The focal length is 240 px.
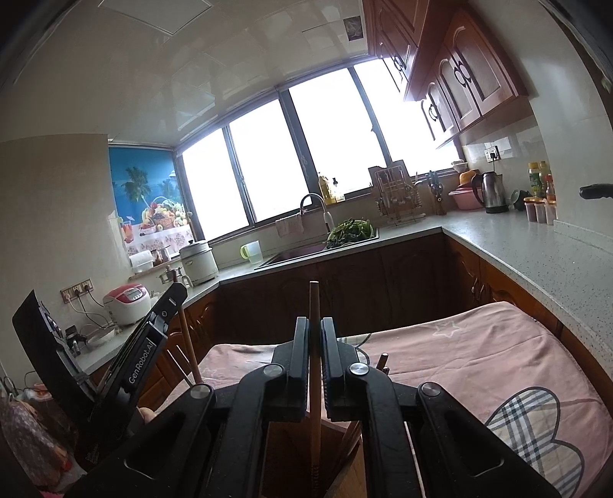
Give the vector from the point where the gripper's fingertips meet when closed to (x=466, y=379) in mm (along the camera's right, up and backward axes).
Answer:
(236, -142, -142)

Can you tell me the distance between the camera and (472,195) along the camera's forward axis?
1.168 metres

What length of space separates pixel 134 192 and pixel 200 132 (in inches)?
37.52

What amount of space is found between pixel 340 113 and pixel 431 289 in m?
1.584

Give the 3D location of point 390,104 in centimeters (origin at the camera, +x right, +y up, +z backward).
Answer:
(66.9, 134.3, -158.8)

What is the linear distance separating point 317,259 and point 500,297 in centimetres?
95.1

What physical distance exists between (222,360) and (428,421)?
2.026 feet

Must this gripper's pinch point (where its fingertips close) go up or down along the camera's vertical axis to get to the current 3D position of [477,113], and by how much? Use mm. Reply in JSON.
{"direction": "up", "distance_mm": 682}

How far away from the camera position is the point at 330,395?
0.238ft

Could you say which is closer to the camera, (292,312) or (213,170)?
(292,312)

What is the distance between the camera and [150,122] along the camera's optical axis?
4.733ft

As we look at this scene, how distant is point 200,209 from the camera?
231.7cm

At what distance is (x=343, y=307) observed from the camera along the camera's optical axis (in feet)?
4.428

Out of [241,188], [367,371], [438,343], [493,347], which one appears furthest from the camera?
[241,188]

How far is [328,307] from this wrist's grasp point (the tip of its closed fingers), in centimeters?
126.5

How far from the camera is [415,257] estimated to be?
1.155 meters

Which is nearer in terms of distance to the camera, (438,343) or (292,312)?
(438,343)

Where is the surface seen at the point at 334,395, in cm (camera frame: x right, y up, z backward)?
(0.8, -4.6, -7.2)

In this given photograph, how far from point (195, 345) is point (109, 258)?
90.0 cm

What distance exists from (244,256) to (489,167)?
6.291 ft

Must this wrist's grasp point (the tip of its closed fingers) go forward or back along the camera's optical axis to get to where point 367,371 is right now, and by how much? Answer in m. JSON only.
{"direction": "back", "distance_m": 0.052}

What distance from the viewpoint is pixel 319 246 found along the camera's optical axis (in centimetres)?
158.0

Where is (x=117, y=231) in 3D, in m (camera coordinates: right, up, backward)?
(-1.446, 0.237, -1.310)

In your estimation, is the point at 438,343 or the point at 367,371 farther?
the point at 438,343

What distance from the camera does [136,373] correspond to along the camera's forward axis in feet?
0.317

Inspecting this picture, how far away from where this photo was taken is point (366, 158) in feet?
5.830

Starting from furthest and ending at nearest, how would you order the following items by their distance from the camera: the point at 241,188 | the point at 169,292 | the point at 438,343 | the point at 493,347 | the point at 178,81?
the point at 241,188
the point at 178,81
the point at 438,343
the point at 493,347
the point at 169,292
